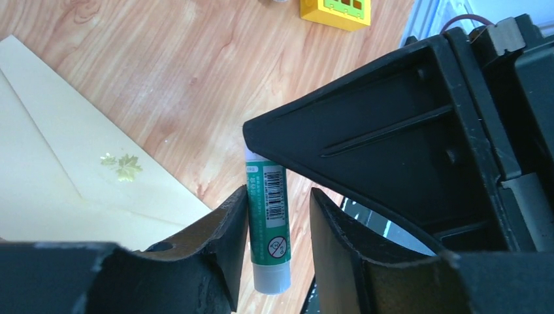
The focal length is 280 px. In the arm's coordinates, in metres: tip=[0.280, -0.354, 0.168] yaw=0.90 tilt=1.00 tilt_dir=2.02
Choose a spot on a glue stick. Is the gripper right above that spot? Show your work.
Glue stick: at (266, 173)
Spot straight below the gripper: (279, 192)
Offset right in the picture ~ -0.018 m
Offset up in the picture ~ 0.011 m
Picture right, in the arm's axes = (cos(yaw), sin(yaw)) = (cos(0.90), sin(0.90)) = (0.622, 0.783)
Picture up, in the arm's axes = (-sin(yaw), cos(yaw)) = (-0.783, 0.622)
Move = offset right * picture right + offset up * picture up = -0.018 * (0.622, 0.783) + 0.011 * (-0.783, 0.622) = (-0.020, -0.007) m
Target = tip + move = (0.280, -0.354) + (-0.020, -0.007) = (0.260, -0.361) m
Distance to move = sqrt((-0.020)**2 + (-0.007)**2) = 0.021 m
Lined up (within 0.02 m)? 0.021 >= 0.02, so no
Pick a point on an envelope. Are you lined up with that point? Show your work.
Envelope: at (87, 191)
Spot straight below the gripper: (279, 192)
Offset right in the picture ~ -0.085 m
Offset up in the picture ~ -0.012 m
Picture right, in the arm's axes = (cos(yaw), sin(yaw)) = (cos(0.90), sin(0.90)) = (0.622, 0.783)
Picture up, in the arm's axes = (-sin(yaw), cos(yaw)) = (-0.783, 0.622)
Move = offset right * picture right + offset up * picture up = -0.085 * (0.622, 0.783) + (-0.012) * (-0.783, 0.622) = (-0.043, -0.074) m
Target = tip + move = (0.280, -0.354) + (-0.043, -0.074) = (0.237, -0.428) m
Distance to move = sqrt((-0.043)**2 + (-0.074)**2) = 0.086 m
Lined up (within 0.02 m)? 0.086 >= 0.02, so no
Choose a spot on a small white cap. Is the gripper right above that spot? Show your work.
Small white cap: at (272, 276)
Spot straight below the gripper: (279, 192)
Offset right in the picture ~ -0.015 m
Offset up in the picture ~ -0.036 m
Picture right, in the arm's axes = (cos(yaw), sin(yaw)) = (cos(0.90), sin(0.90)) = (0.622, 0.783)
Picture up, in the arm's axes = (-sin(yaw), cos(yaw)) = (-0.783, 0.622)
Move = offset right * picture right + offset up * picture up = -0.015 * (0.622, 0.783) + (-0.036) * (-0.783, 0.622) = (0.019, -0.034) m
Target = tip + move = (0.280, -0.354) + (0.019, -0.034) = (0.299, -0.388) m
Distance to move = sqrt(0.019**2 + (-0.034)**2) = 0.039 m
Lined up (within 0.02 m)? 0.039 >= 0.02, so no
